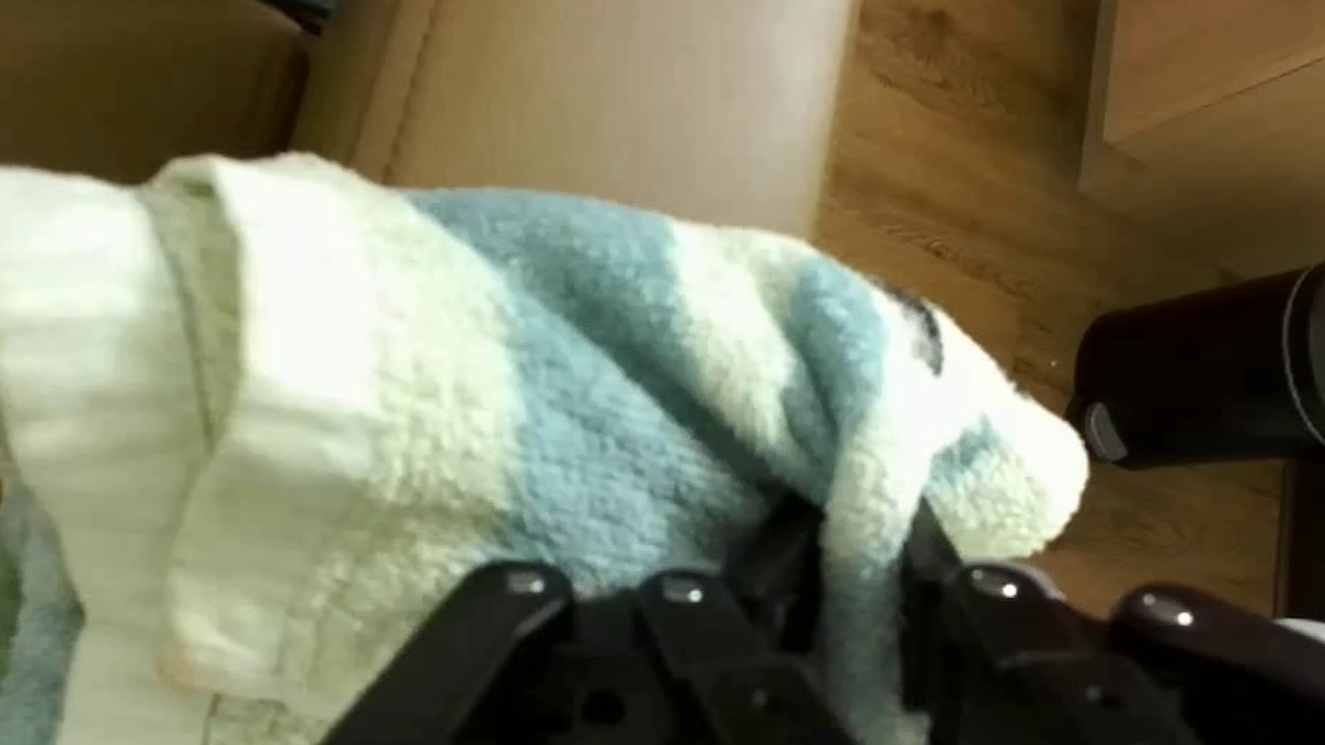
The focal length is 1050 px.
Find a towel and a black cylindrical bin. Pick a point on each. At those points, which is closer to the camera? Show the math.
Towel: at (444, 411), depth: about 14.0 cm
Black cylindrical bin: at (1270, 366), depth: about 107.1 cm
Compare the depths: 14.0 < 107.1
Closer: towel
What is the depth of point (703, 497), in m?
0.15
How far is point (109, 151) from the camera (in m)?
0.36
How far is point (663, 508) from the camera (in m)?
0.15
